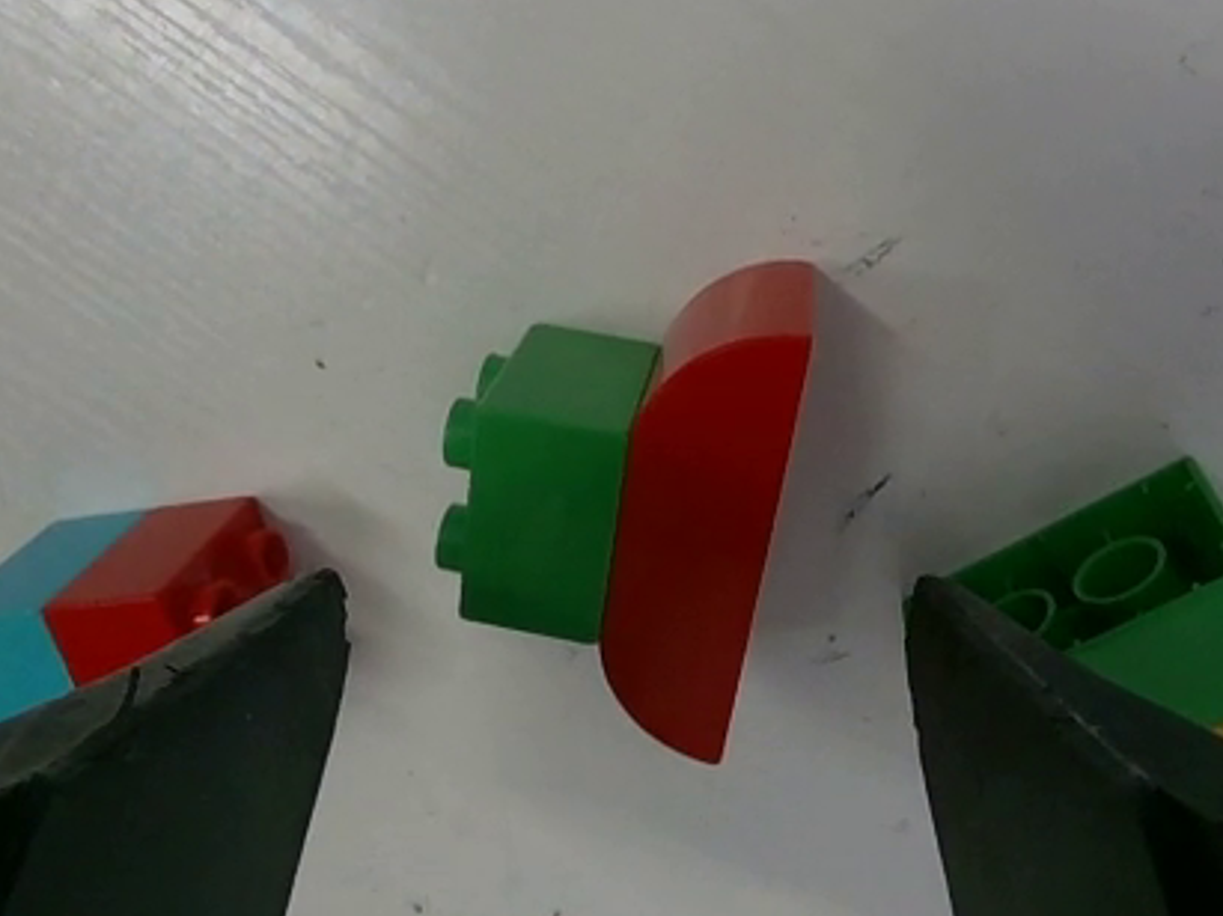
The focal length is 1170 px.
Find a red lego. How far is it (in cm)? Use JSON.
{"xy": [200, 557], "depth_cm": 17.3}
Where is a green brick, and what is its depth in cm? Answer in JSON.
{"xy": [537, 438], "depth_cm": 14.2}
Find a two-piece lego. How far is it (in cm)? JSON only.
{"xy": [93, 593], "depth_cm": 16.7}
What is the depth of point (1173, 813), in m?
0.076
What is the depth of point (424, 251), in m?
0.167
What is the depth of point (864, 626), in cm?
18.5
